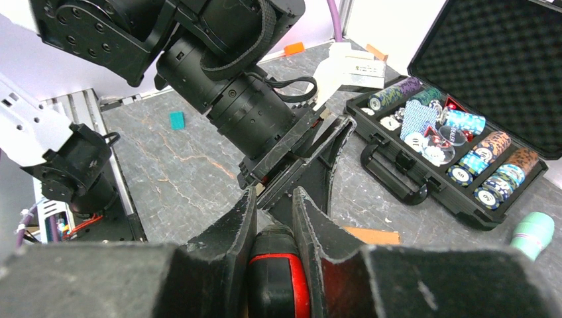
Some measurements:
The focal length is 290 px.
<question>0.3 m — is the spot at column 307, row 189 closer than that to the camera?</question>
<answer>Yep.</answer>
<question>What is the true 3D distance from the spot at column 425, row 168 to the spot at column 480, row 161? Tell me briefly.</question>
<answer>Around 0.107 m.</answer>
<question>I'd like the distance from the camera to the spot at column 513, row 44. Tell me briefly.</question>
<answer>Its depth is about 0.507 m.</answer>
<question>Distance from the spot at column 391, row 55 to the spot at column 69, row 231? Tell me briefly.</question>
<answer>My estimate is 0.839 m.</answer>
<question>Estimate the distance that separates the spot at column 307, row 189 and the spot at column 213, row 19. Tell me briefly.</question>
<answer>About 0.142 m apart.</answer>
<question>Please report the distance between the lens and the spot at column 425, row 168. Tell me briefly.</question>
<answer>The camera is 0.488 m from the spot at column 425, row 168.</answer>
